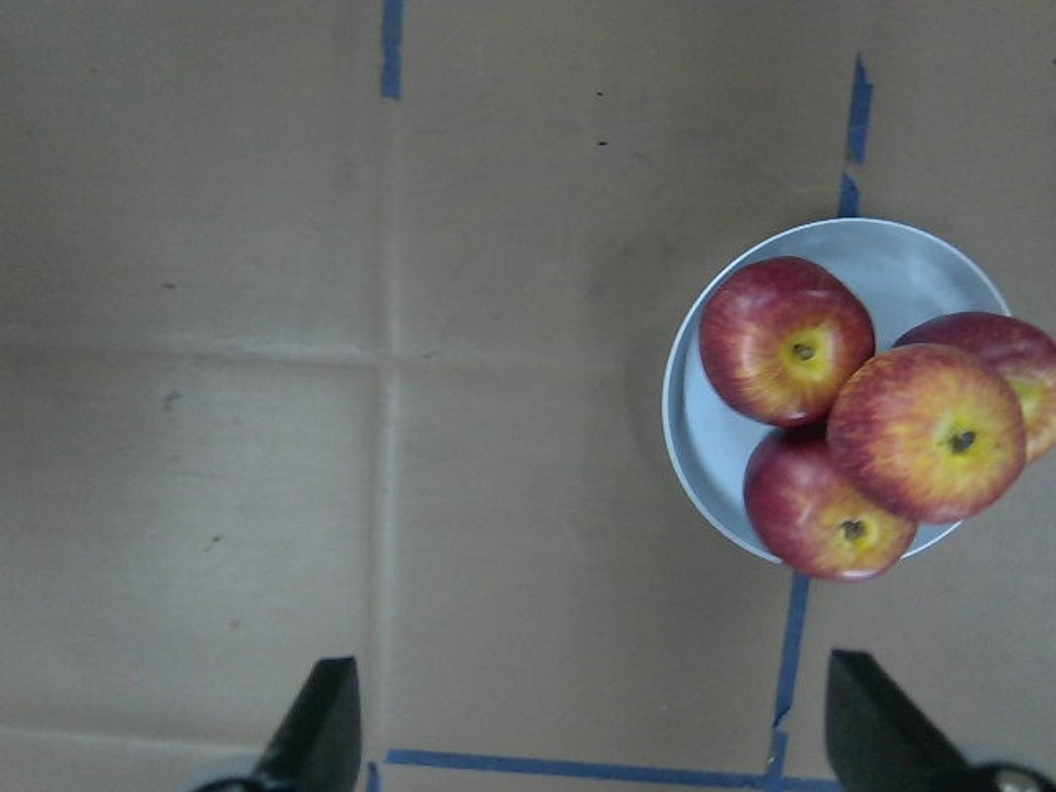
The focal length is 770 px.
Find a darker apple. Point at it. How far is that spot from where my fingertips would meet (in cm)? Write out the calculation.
Where the fingertips would meet: at (588, 674), depth ≈ 16.0 cm
Darker apple: at (809, 512), depth ≈ 35.3 cm
Forward = object depth - fingertip depth = 35.3 - 16.0 = 19.3 cm
Right of the fingertips ≈ 11.7 cm
Down from the fingertips ≈ -0.5 cm
Total distance = sqrt(forward^2 + right^2 + down^2) = sqrt(19.3^2 + 11.7^2 + (-0.5)^2) = 22.6 cm
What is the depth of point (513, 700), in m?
0.445
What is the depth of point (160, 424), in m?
0.417
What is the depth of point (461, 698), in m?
0.446
